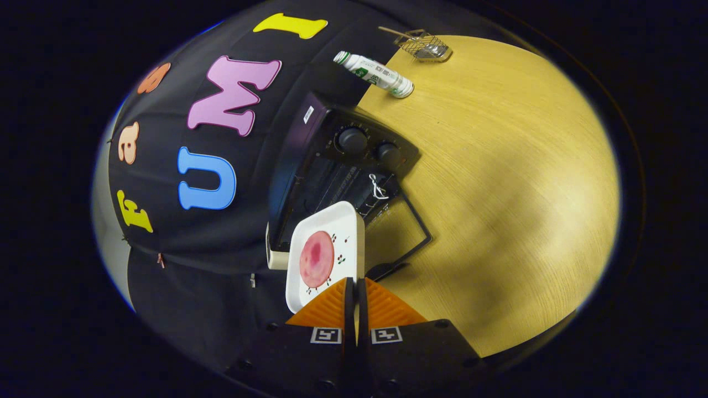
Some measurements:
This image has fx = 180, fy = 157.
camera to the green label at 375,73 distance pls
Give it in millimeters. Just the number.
276

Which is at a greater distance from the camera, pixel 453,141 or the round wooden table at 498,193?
pixel 453,141

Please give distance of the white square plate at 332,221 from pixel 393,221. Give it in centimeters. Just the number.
15.9

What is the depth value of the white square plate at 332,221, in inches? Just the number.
8.4

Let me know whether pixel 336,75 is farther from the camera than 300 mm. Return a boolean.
true

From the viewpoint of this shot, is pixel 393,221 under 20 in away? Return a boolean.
true

